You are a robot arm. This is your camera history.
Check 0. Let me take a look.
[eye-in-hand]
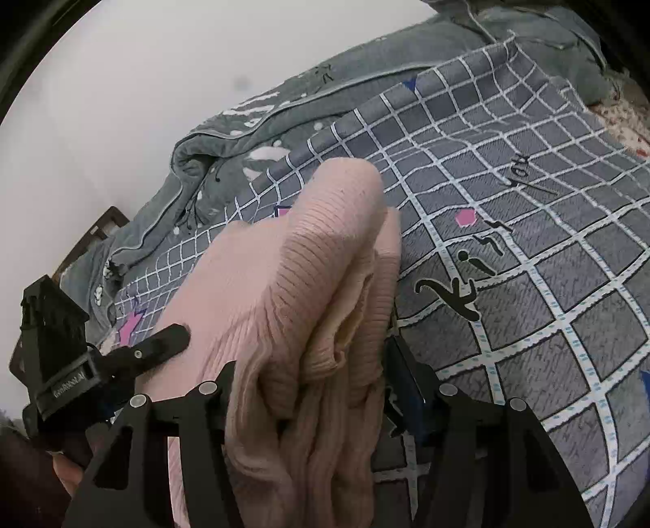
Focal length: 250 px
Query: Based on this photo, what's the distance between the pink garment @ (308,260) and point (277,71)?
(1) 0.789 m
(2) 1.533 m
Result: (1)
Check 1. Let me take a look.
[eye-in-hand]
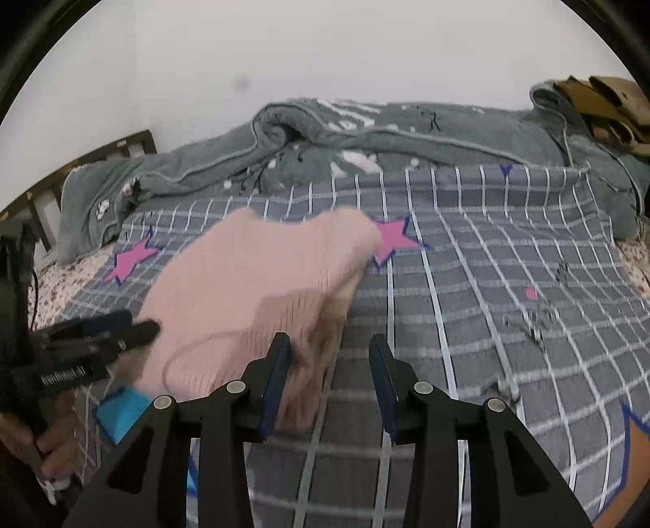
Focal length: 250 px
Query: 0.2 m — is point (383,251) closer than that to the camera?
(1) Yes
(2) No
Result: (2)
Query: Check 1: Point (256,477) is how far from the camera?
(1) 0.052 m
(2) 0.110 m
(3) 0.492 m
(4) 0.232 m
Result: (2)
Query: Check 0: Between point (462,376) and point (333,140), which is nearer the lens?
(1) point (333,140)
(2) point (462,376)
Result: (2)
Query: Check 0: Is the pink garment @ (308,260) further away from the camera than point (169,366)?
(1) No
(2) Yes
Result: (1)
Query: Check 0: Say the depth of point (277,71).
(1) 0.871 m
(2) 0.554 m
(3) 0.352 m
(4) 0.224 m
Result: (2)
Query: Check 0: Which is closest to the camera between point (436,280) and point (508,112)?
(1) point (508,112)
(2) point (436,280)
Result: (2)
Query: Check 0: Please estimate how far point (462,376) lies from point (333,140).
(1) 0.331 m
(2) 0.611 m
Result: (1)
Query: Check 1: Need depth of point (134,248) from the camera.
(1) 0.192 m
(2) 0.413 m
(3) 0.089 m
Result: (2)
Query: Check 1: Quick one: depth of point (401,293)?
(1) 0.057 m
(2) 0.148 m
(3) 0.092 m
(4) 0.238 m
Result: (4)
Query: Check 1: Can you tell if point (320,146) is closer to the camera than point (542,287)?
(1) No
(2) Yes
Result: (1)
